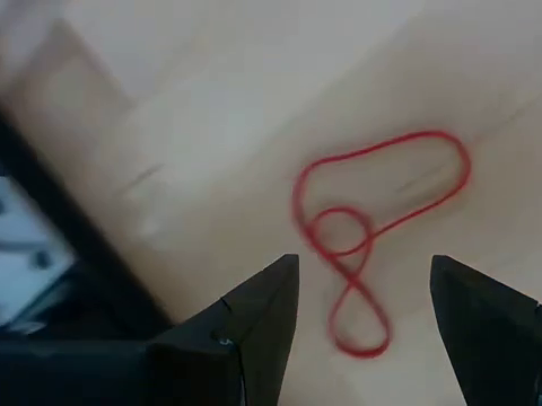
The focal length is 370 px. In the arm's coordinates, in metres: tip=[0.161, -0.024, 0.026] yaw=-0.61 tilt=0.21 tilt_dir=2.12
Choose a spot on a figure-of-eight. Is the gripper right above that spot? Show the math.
Figure-of-eight: pixel (368, 231)
Going straight down, the gripper lands at: (366, 226)
Gap right in the picture ≈ 0.001 m
Gap up in the picture ≈ -0.003 m
Picture right, in the arm's axes = (cos(yaw), sin(yaw)) = (cos(-0.61), sin(-0.61)) = (0.820, -0.573)
Picture up, in the arm's axes = (-sin(yaw), cos(yaw)) = (0.573, 0.820)
Move = gap right * picture right + gap up * picture up = 0.001 * (0.820, -0.573) + (-0.003) * (0.573, 0.820) = (-0.001, -0.003) m
Target = tip + move = (0.161, -0.024) + (-0.001, -0.003) = (0.160, -0.027) m
Length of the move = sqrt((-0.001)^2 + (-0.003)^2) = 0.003 m
Lined up (within 0.02 m)? 0.003 < 0.02, so yes
